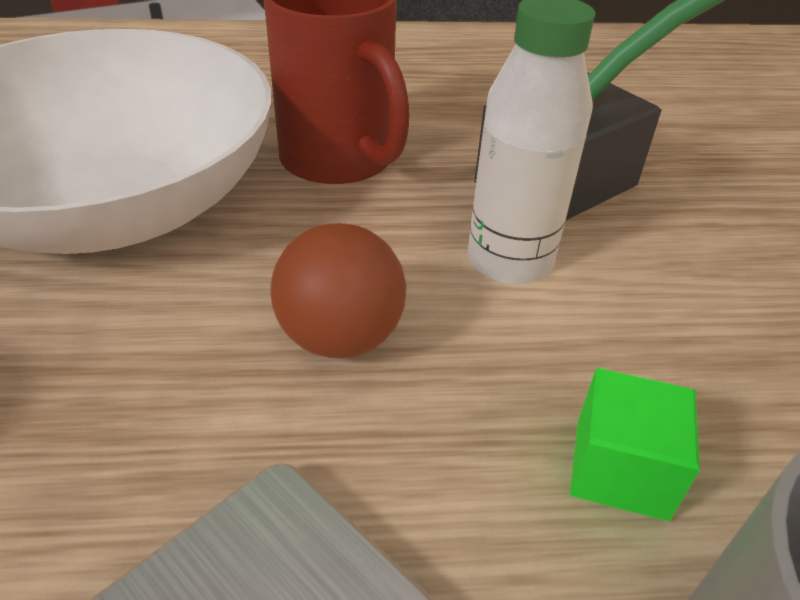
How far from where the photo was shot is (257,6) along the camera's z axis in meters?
1.32

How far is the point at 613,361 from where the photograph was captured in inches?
11.89

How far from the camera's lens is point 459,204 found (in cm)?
38.6

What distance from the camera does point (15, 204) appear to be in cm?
36.3

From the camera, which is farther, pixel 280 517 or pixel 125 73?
pixel 125 73

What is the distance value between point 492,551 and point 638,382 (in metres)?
0.08

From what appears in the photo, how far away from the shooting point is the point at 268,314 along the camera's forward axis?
0.32 m

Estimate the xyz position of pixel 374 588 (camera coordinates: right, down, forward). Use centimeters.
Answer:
(-0.8, 9.0, 21.2)

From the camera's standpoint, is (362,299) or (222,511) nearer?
(222,511)

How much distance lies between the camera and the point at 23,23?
552mm

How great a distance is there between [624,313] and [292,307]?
16.0cm

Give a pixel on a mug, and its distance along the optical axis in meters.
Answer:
(336, 87), 0.357 meters

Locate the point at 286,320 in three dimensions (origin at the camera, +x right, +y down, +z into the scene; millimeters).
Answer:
(-45, 8, 271)

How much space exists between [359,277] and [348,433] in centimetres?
6.2

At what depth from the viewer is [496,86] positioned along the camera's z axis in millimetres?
289

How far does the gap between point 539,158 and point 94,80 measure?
0.933ft

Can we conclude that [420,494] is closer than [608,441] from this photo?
No

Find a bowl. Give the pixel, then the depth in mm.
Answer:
[120, 135], 414 mm

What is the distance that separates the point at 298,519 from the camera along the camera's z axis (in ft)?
0.75
